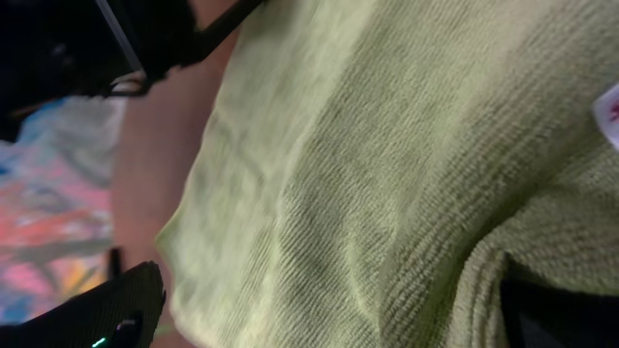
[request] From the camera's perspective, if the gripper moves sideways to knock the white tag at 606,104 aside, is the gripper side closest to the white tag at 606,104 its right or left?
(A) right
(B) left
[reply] (A)
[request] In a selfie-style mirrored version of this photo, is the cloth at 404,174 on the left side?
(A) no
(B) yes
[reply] (B)
